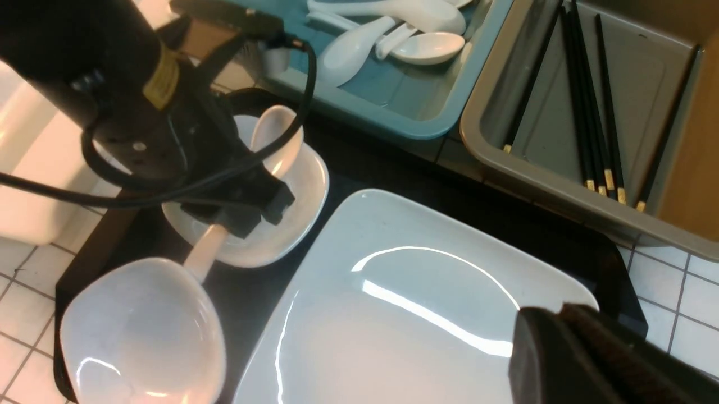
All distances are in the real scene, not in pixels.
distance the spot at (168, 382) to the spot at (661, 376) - 376 mm
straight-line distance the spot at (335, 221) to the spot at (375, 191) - 42 mm
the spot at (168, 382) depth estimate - 385 mm
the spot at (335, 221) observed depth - 430 mm
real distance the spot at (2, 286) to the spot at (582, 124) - 528 mm
